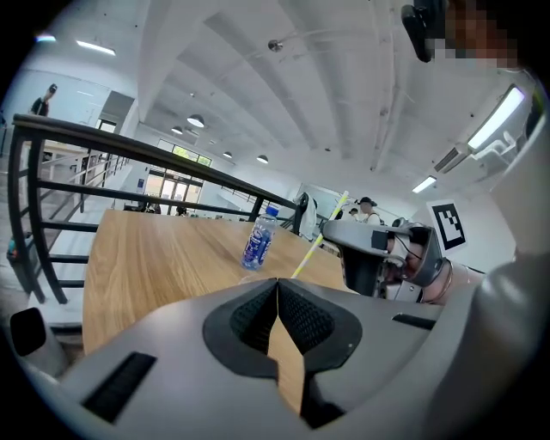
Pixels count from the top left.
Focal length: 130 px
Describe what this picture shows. A gripper is held over a wooden table with a bottle on it, beside a dark railing in a large white room with a few people in the background.
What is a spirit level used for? A spirit level is used to check whether a surface is perfectly horizontal or vertical.
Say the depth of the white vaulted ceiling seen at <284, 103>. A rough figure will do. Looks like 3.1 m.
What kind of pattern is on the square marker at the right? A black and white blocky pattern
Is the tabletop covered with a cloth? No, the tabletop is bare.
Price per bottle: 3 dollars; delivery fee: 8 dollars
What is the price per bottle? 3 dollars
